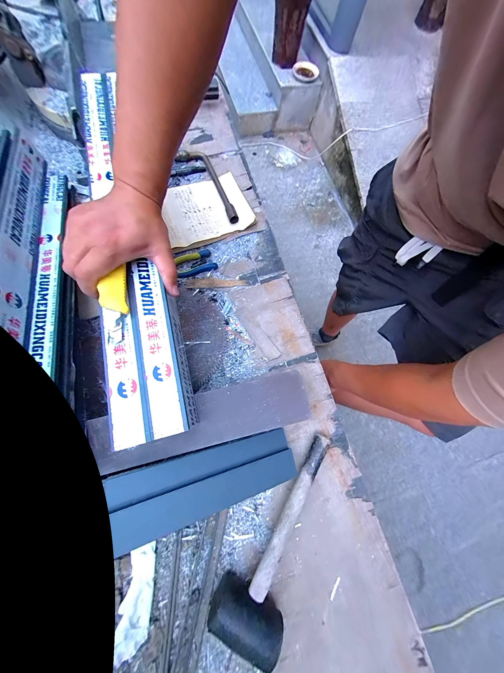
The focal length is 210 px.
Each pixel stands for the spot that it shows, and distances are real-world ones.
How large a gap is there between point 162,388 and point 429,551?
144.0 cm

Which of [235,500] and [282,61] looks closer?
[235,500]

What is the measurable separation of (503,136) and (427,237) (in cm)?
23.8

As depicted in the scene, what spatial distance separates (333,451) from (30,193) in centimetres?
73.8

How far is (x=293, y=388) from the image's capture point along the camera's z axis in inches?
13.90

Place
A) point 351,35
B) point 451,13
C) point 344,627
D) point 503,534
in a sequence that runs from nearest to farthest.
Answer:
1. point 451,13
2. point 344,627
3. point 503,534
4. point 351,35

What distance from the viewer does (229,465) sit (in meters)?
0.32

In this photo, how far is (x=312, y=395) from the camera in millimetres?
425

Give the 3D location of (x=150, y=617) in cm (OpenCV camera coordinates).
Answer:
(-15.6, 43.1, 32.9)

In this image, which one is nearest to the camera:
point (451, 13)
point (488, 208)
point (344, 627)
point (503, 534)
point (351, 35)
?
point (451, 13)

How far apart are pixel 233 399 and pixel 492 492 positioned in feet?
5.06

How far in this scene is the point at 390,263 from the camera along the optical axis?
1.593 feet

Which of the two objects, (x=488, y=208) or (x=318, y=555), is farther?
(x=318, y=555)

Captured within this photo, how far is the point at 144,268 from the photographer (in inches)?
12.33

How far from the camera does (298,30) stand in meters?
1.39

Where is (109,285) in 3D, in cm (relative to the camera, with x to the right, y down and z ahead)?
(-18.7, -6.7, 28.0)

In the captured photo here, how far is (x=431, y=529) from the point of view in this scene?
972mm

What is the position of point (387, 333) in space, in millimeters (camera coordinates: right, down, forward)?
(330, -7, 521)

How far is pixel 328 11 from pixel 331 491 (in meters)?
2.46

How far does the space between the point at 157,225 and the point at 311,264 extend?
47.17 inches

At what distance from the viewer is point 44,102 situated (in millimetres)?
495

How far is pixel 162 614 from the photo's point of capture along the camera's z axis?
333 mm

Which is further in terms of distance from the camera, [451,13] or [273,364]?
[273,364]
